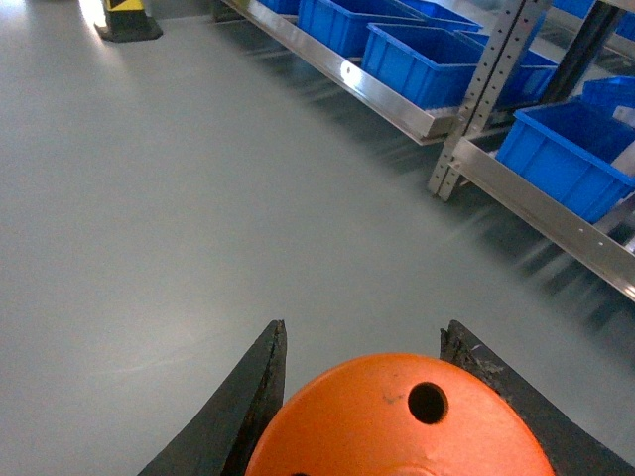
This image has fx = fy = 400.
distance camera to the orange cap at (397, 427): 0.061 m
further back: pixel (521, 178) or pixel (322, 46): pixel (322, 46)
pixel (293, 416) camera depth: 0.065 m
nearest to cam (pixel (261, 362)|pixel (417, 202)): pixel (261, 362)
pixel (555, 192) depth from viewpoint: 1.135 m
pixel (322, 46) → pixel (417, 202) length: 0.765 m
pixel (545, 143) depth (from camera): 1.104 m
